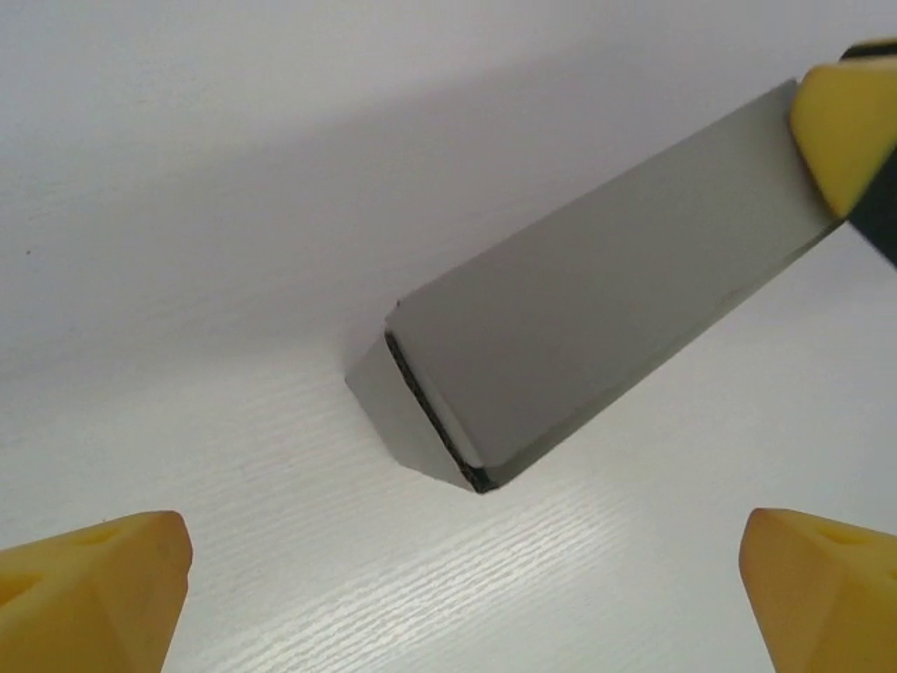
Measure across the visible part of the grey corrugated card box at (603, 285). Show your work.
Real size: about 4.1 cm
Opposite edges: (557, 210), (655, 367)
Apparent size = sqrt((655 - 557)^2 + (367 - 210)^2) = 185 px
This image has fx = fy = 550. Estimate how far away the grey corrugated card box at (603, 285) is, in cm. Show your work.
Depth = focal length * real size / apparent size = 550 * 4.1 / 185 = 12.2 cm
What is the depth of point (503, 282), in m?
0.117
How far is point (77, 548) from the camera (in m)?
0.077
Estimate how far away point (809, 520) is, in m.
0.085
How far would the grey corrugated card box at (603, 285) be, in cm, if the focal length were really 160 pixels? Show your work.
Depth = focal length * real size / apparent size = 160 * 4.1 / 185 = 3.5 cm
